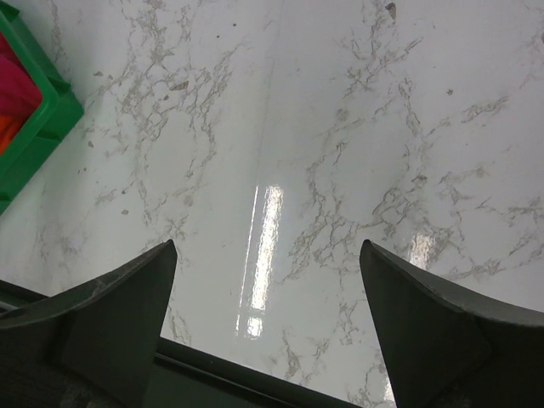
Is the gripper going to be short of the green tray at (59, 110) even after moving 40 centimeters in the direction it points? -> no
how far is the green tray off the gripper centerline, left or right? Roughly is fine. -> left 25 centimeters
